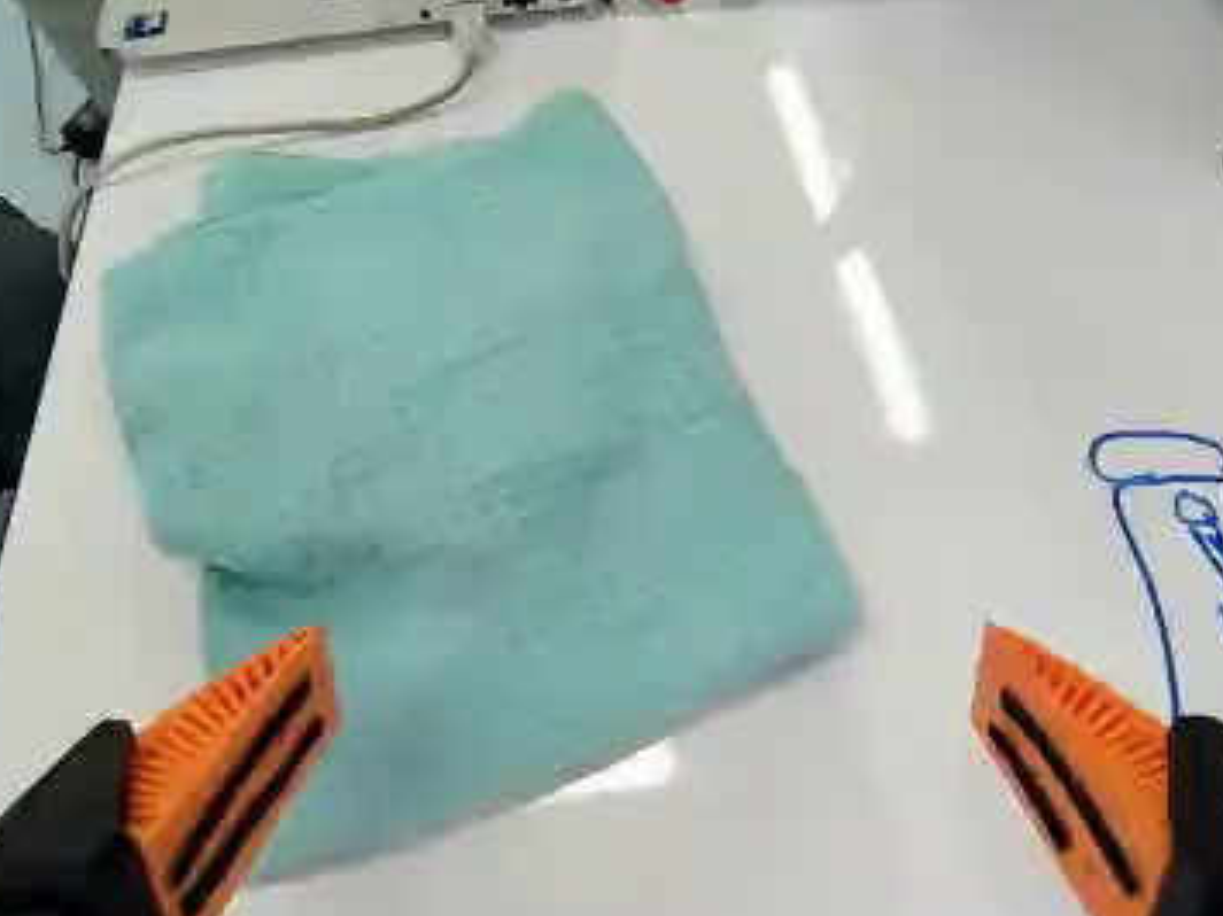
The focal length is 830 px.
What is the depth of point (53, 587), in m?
0.24
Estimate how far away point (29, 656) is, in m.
0.23
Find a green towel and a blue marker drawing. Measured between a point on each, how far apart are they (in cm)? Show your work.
Green towel: at (439, 418), depth ≈ 23.2 cm
Blue marker drawing: at (1179, 466), depth ≈ 25.6 cm
Gap in the image plane ≈ 22.4 cm
Depth gap = 25.6 - 23.2 = 2.4 cm
Distance = √(gap in the image plane² + depth gap²) = √(22.4² + 2.4²) = 22.5 cm
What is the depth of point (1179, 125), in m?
0.34
